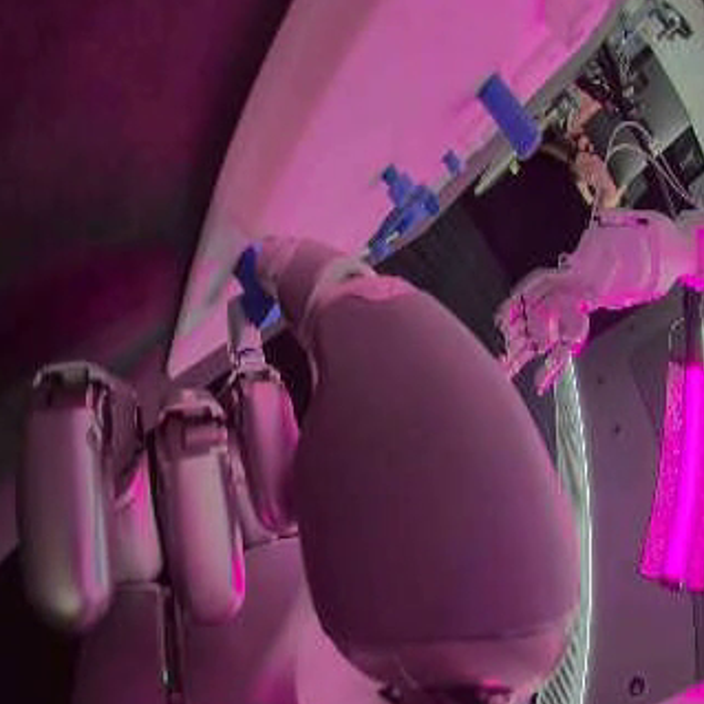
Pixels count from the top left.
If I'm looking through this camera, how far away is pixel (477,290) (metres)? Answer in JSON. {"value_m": 1.779}
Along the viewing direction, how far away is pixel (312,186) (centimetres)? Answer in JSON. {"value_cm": 9.3}
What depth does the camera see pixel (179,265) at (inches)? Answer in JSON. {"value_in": 3.9}
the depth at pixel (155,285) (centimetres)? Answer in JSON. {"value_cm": 9.4}
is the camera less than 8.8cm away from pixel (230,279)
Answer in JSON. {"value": false}
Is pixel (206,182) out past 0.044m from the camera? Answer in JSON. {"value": true}
